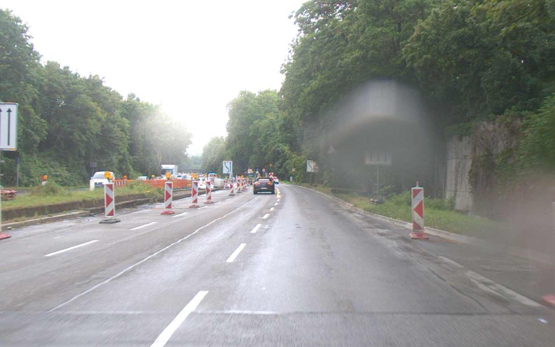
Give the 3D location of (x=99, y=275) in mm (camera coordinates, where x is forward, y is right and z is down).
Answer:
(10296, -2783, 1528)

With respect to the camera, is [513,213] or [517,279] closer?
[517,279]

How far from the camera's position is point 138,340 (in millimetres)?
6294

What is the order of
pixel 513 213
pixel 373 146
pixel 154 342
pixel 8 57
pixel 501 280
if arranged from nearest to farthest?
1. pixel 154 342
2. pixel 501 280
3. pixel 513 213
4. pixel 373 146
5. pixel 8 57

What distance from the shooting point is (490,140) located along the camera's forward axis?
26.2 m

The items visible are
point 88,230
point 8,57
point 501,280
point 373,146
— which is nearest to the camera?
point 501,280

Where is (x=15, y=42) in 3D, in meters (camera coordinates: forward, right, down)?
(59.08, -23.20, -11.03)

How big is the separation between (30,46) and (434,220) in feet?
172

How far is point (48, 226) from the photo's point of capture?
2038 cm

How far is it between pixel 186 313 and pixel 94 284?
250cm

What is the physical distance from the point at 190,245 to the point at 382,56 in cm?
2485

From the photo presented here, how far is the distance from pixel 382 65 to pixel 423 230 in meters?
20.2

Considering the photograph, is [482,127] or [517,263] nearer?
[517,263]

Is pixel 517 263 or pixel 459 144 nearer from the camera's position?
pixel 517 263

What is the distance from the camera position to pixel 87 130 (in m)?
81.0

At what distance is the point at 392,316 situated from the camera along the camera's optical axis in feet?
23.6

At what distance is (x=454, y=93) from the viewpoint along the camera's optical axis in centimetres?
3764

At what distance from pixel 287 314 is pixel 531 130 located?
18.1m

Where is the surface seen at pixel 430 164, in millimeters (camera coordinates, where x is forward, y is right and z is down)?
(43057, 10371, -620)

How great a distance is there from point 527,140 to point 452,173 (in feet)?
23.6

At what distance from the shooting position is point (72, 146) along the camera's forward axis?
80.6m

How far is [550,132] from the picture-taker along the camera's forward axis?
878 inches

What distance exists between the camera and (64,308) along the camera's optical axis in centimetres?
778
